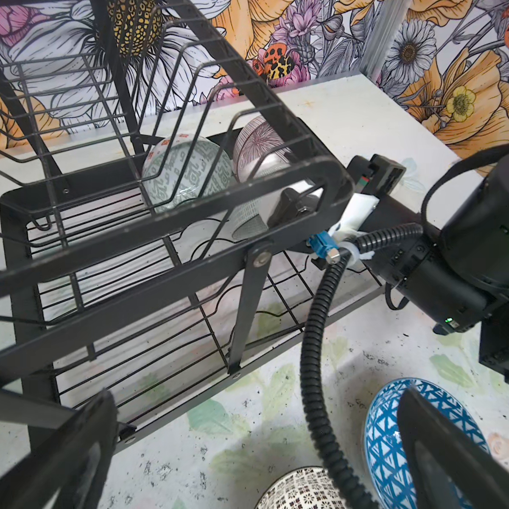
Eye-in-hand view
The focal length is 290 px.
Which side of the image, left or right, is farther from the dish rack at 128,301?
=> Right.
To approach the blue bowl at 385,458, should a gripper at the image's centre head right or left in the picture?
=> Right.
